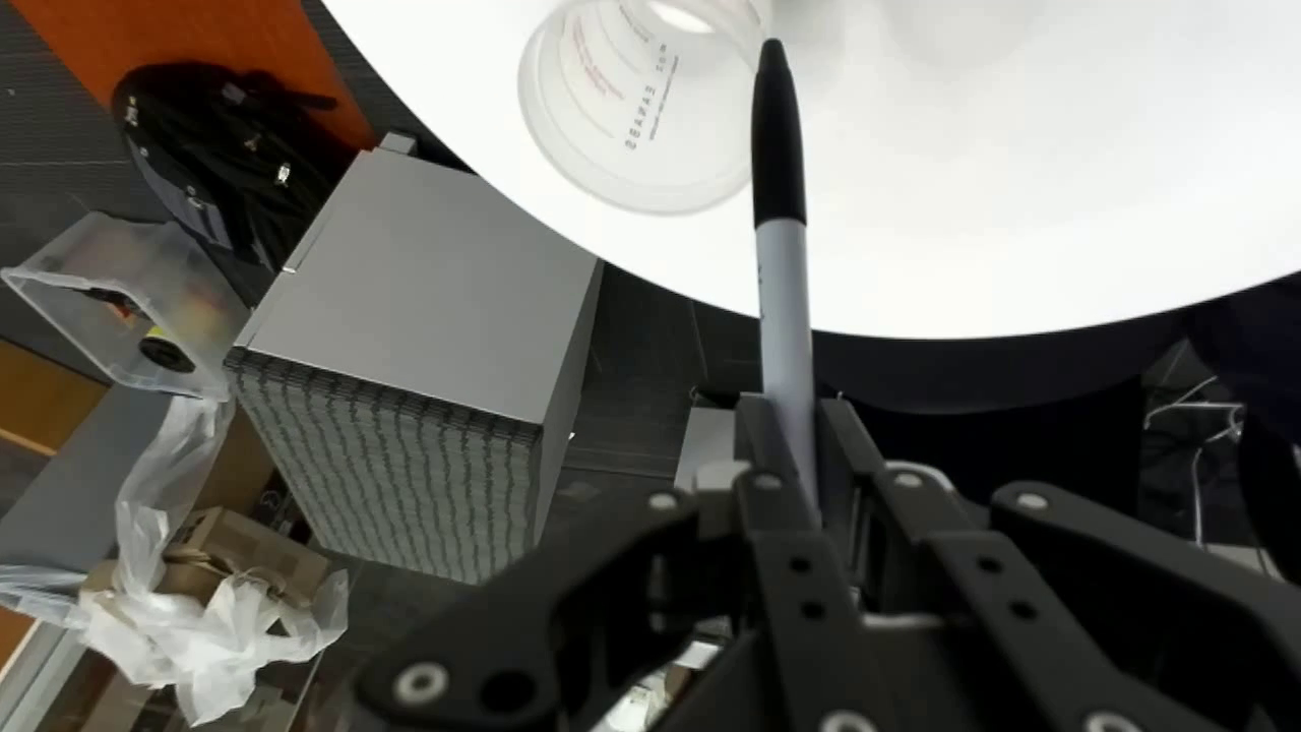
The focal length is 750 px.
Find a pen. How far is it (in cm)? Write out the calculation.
Position in the image: (782, 275)
Edges: (759, 278), (807, 276)
Size in the image = sqrt((807 - 759)^2 + (278 - 276)^2) = 48 px
Real size: about 1.1 cm
Depth = focal length * real size / size in the image = 750 * 1.1 / 48 = 17.2 cm
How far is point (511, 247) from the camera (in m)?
1.356
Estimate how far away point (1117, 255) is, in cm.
42.2
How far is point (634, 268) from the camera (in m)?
0.523
